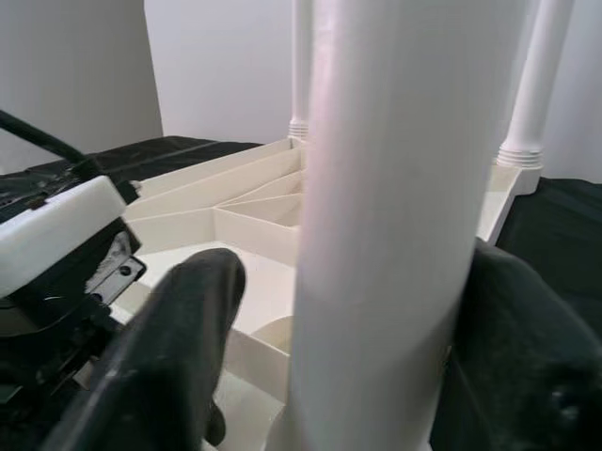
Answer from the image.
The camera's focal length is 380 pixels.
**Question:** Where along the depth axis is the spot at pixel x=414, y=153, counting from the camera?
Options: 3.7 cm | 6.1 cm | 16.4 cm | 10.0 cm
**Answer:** 6.1 cm

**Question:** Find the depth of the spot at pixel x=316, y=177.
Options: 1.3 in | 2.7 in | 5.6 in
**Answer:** 2.7 in

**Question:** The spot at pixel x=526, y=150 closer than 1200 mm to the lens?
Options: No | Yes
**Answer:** Yes

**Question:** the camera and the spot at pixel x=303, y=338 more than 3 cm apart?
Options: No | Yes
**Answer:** Yes

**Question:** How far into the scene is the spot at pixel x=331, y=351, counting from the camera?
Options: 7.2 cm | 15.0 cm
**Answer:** 7.2 cm

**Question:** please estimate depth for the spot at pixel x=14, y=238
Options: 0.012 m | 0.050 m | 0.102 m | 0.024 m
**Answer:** 0.102 m

